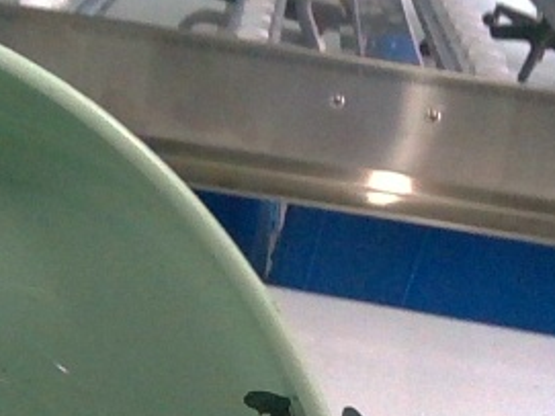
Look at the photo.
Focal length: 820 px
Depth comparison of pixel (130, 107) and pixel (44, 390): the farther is pixel (130, 107).
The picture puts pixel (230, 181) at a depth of 530 mm.
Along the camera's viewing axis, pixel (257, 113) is 502 mm out.
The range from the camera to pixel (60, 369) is 109 mm.
